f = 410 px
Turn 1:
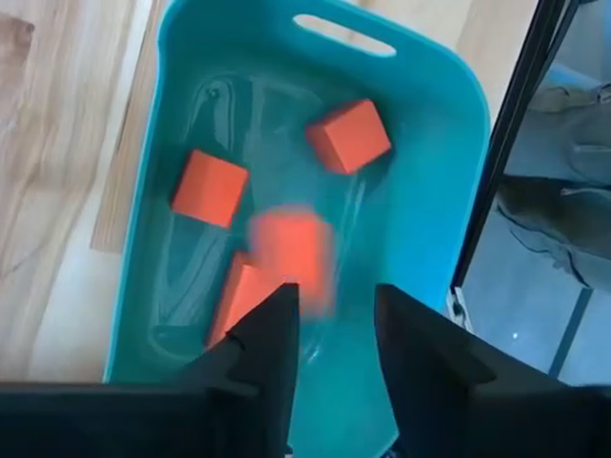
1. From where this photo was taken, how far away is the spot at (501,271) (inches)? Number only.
53.1
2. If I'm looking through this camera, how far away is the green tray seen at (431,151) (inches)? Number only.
8.5
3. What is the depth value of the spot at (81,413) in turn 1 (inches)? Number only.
1.3
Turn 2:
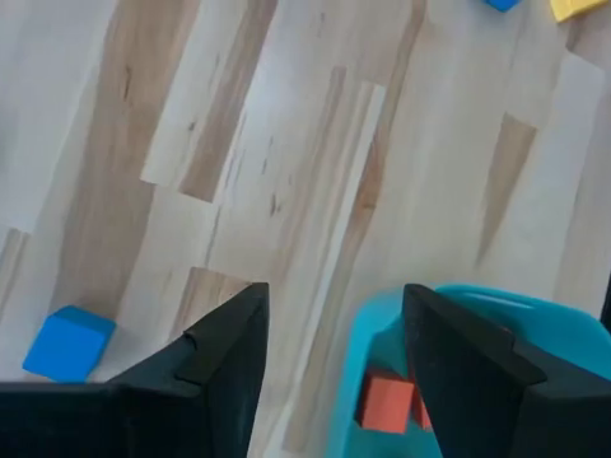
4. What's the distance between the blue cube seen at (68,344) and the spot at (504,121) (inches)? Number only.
12.6
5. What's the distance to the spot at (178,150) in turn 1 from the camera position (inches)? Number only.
8.4
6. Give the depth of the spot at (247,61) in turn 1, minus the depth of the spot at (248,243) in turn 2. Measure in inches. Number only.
-1.8
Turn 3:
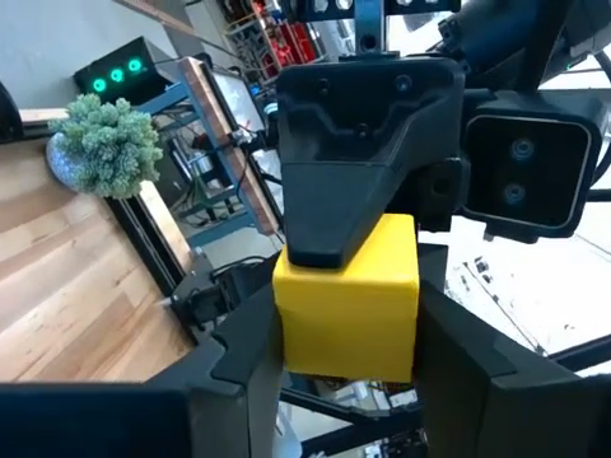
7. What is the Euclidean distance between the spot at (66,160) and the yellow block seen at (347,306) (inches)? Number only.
22.4
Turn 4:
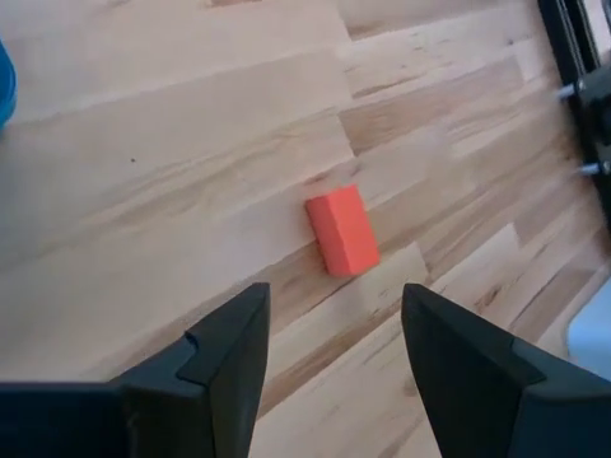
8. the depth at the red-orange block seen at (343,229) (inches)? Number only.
11.4
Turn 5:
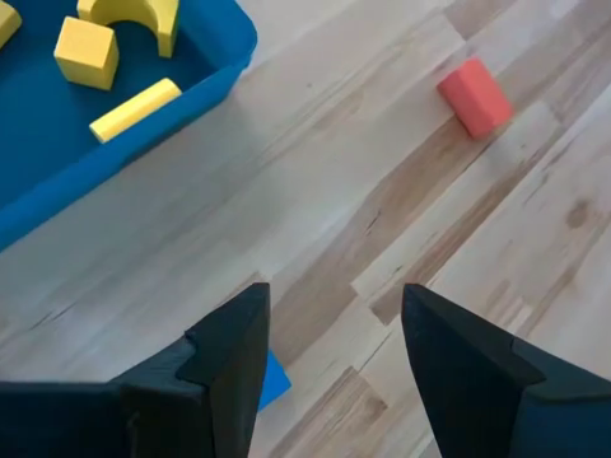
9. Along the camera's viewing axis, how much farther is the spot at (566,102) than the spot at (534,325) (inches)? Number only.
2.3
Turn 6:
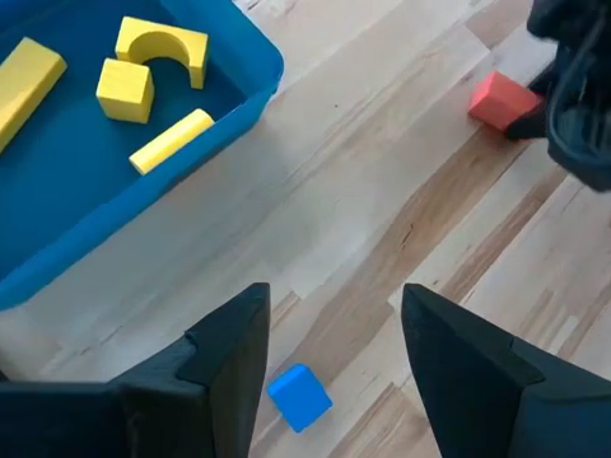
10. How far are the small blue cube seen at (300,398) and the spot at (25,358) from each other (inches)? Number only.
7.1
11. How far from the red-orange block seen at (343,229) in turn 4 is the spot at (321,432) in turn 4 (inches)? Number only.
5.9
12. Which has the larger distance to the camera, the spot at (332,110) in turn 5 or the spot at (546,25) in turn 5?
spot at (546,25) in turn 5
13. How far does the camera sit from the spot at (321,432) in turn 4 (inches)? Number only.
11.8
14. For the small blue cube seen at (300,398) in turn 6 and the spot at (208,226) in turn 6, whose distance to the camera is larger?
spot at (208,226) in turn 6
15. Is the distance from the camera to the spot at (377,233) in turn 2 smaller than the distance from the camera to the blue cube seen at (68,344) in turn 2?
no
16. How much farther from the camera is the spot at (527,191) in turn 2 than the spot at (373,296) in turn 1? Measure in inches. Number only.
2.8
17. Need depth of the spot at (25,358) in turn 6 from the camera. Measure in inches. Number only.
10.4
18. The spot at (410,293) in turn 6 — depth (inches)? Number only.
4.0
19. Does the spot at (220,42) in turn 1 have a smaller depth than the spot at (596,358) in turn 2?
yes
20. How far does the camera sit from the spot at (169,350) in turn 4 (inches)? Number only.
2.7
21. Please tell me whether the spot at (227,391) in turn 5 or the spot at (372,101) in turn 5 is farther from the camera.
spot at (372,101) in turn 5
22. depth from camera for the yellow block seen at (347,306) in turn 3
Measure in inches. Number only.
3.4
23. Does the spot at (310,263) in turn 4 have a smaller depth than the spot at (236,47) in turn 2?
no
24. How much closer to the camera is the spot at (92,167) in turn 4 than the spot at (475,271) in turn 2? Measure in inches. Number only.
2.5
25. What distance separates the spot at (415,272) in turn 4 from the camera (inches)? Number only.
14.4
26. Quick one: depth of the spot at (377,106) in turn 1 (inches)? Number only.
9.2
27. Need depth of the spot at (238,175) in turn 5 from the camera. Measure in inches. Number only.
12.3
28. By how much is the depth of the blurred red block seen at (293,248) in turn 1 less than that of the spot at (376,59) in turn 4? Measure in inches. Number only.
4.6
